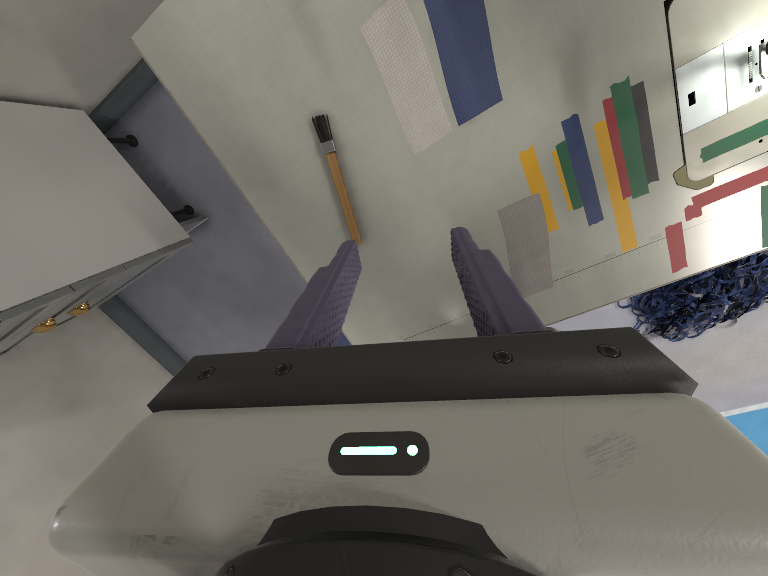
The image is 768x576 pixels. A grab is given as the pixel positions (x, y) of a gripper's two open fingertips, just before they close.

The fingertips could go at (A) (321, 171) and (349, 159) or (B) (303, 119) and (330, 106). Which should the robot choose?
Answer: A

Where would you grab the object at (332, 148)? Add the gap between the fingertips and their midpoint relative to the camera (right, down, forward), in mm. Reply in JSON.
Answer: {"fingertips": [[328, 188], [354, 180]], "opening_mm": 34, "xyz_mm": [-53, -129, 347]}

